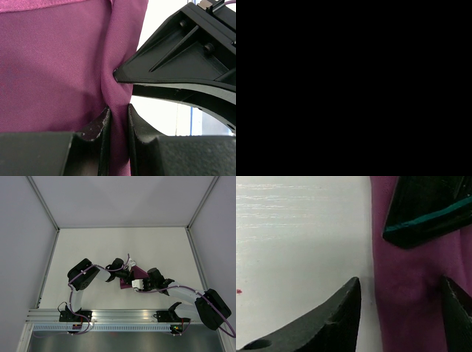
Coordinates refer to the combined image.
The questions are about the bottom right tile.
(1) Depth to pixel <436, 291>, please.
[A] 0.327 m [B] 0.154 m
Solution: [B] 0.154 m
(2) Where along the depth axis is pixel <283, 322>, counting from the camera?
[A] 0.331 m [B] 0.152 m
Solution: [B] 0.152 m
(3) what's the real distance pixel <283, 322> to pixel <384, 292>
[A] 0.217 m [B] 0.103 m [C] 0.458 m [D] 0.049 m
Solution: [D] 0.049 m
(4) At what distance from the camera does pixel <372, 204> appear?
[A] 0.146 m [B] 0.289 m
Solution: [A] 0.146 m
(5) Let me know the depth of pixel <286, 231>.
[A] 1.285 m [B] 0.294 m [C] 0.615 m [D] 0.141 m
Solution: [D] 0.141 m
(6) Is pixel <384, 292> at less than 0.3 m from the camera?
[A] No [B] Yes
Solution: [B] Yes
